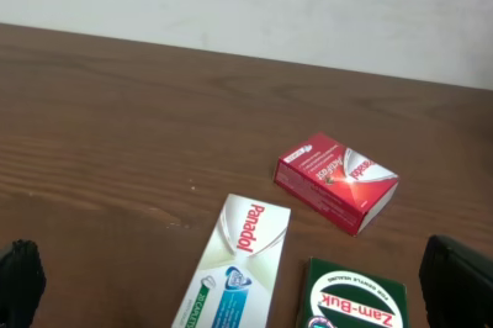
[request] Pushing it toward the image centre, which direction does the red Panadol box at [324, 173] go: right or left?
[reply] Left
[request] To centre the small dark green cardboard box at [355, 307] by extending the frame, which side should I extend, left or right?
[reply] Right
